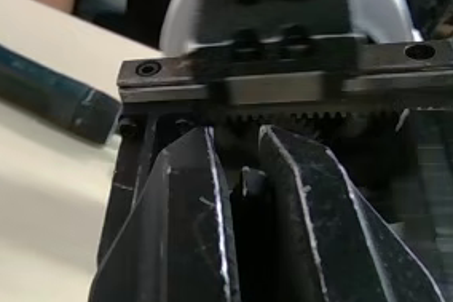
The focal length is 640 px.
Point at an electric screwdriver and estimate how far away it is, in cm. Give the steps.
Location: (13, 80)
Edges: (7, 103), (27, 59)
Span in pixels = √((27 − 7)² + (103 − 59)²) = 48 px
True span ≈ 3.6 cm
Depth = focal length × true span / span in pixels = 640 × 3.6 / 48 = 48.0 cm
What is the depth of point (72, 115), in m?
0.48
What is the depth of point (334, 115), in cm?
13.0
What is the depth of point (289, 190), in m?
0.07
